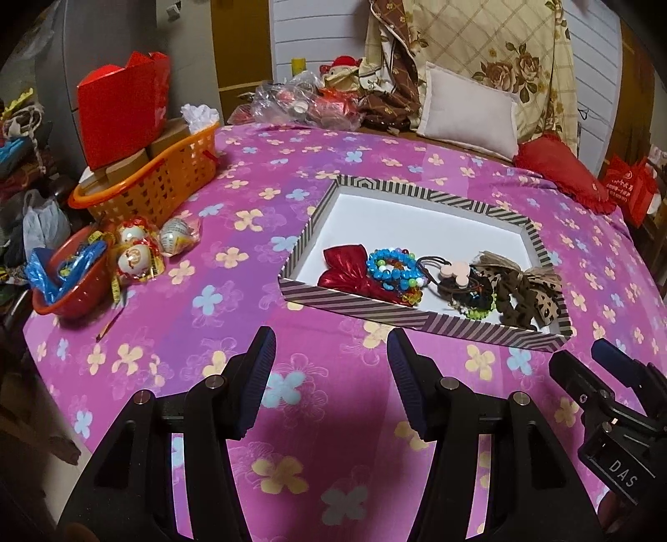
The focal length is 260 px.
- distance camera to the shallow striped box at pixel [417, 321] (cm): 22.9
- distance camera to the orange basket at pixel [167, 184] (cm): 36.7
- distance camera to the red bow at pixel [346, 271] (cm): 27.0
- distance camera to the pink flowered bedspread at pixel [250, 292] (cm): 28.1
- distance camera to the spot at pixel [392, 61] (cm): 68.4
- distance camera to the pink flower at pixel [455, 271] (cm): 26.9
